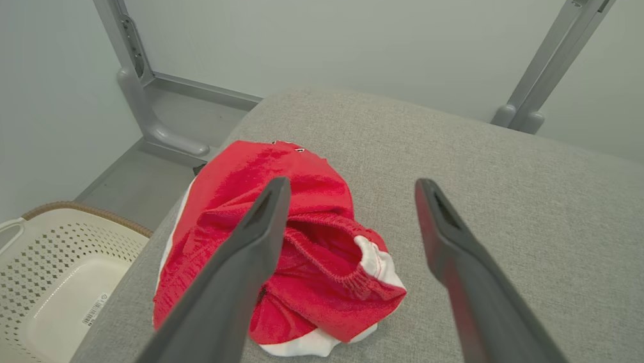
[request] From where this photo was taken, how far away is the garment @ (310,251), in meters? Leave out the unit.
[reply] 0.196
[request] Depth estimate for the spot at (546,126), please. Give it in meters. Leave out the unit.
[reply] 0.689
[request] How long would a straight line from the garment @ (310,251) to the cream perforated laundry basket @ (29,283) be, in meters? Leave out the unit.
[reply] 0.655
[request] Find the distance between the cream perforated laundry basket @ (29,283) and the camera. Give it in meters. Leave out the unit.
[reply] 0.574
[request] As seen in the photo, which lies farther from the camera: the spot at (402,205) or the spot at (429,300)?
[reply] spot at (402,205)
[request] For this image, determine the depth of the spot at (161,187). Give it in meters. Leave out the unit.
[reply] 0.751
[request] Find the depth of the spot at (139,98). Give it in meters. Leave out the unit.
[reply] 0.702
